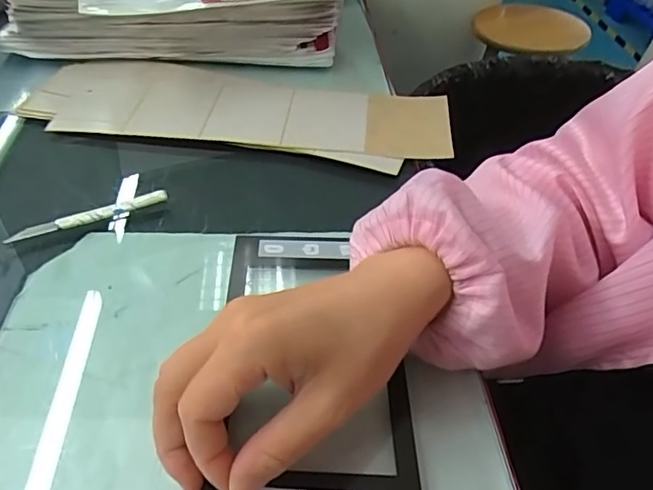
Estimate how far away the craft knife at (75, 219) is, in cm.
37.5
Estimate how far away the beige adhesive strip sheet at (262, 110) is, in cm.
47.3
